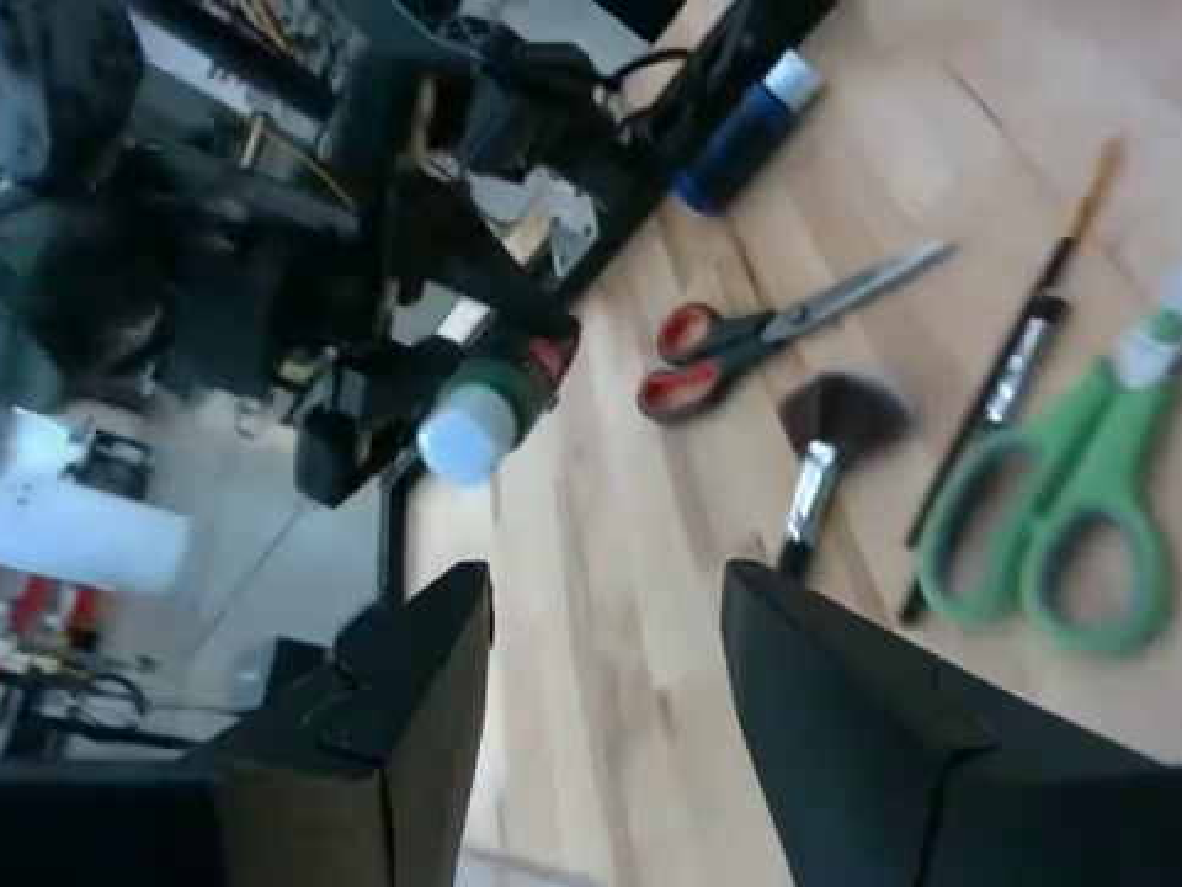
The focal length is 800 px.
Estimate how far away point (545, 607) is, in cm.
50.6
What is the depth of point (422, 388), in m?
0.328
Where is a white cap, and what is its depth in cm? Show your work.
Position in the image: (466, 439)
Opposite edges: (436, 472), (501, 398)
Size in pixels = sqrt((501 - 436)^2 + (472 - 398)^2) = 98 px
Real size ≈ 3.2 cm
Depth = focal length * real size / size in pixels = 800 * 3.2 / 98 = 26.1 cm
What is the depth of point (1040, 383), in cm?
28.7
